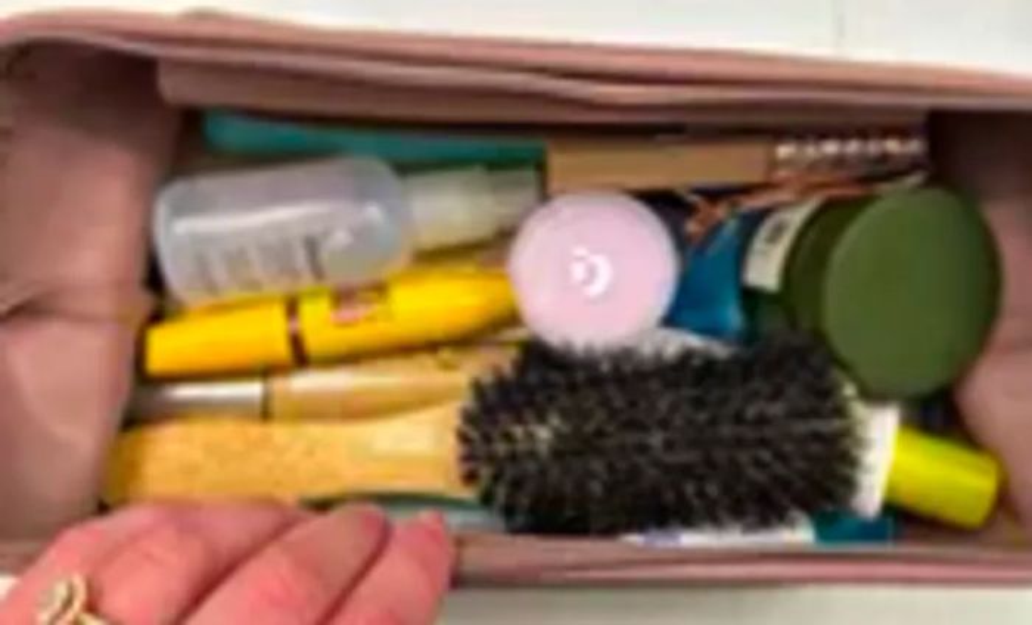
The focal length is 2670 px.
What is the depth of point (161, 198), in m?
0.778
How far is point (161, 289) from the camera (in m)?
0.793
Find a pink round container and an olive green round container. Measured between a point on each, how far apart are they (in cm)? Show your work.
Pink round container: pixel (593, 270), depth ≈ 77.7 cm
Olive green round container: pixel (894, 286), depth ≈ 76.2 cm
Offset in the image plane ≈ 8.5 cm
Depth offset = 77.7 − 76.2 = 1.5 cm
Distance = √(offset in the image plane² + depth offset²) = √(8.5² + 1.5²) = 8.6 cm
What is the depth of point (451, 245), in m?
0.794
